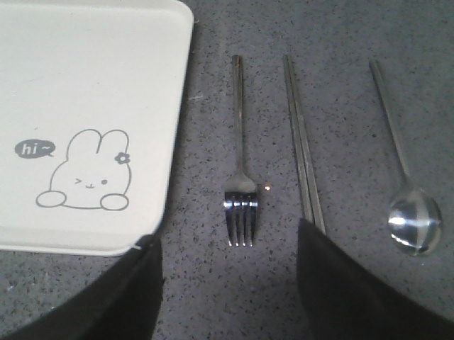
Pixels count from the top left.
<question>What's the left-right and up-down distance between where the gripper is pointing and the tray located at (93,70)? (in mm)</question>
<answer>It needs 126 millimeters left and 36 millimeters up.</answer>
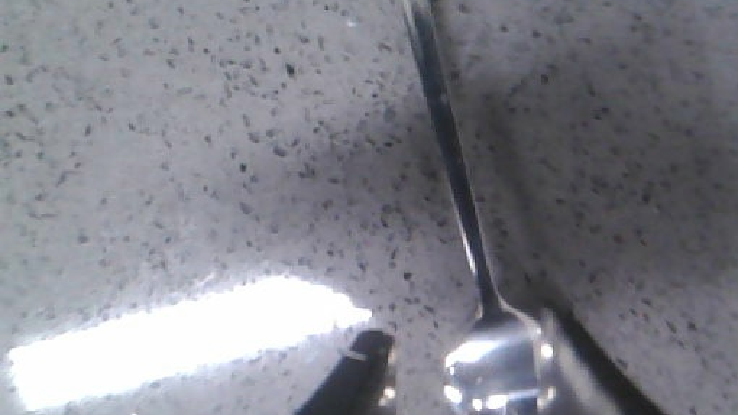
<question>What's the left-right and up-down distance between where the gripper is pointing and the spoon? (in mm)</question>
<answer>It needs 6 millimeters right and 50 millimeters down.</answer>
